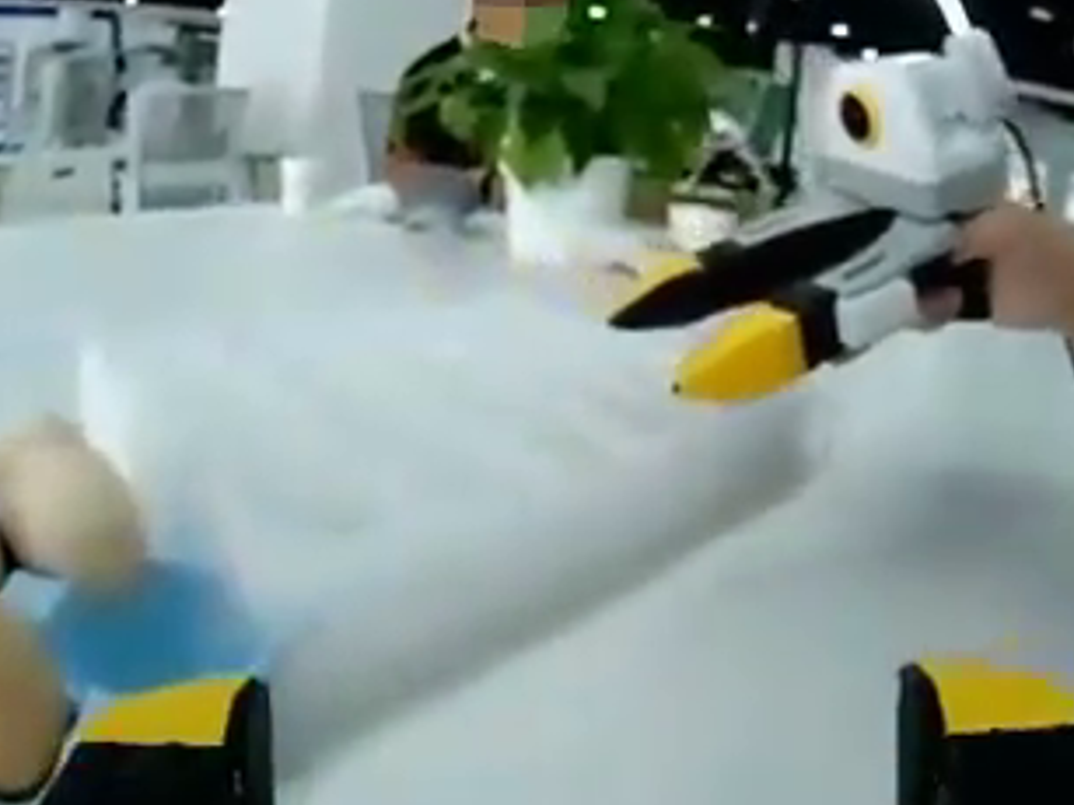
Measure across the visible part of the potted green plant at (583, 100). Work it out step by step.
Real size ≈ 27.0 cm
Edge pixels: (495, 167), (685, 24)
Apparent size = √((685 − 495)² + (167 − 24)²) = 238 px
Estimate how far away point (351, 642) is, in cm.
17.2
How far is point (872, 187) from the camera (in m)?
0.308
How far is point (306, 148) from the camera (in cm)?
314.9
